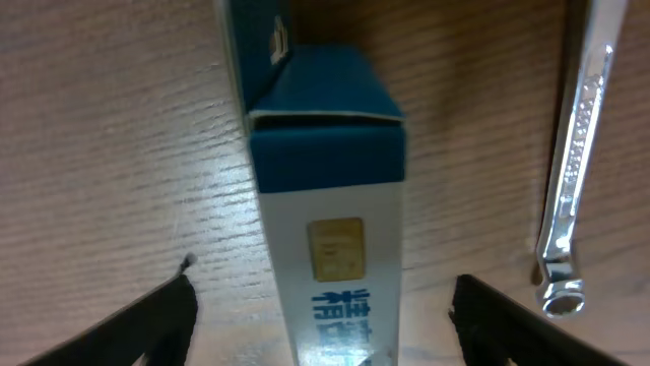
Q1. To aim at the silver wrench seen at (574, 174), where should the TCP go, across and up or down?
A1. right: 9.3 cm and up: 2.4 cm

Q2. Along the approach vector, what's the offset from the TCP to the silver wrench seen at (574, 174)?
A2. approximately 3.9 cm

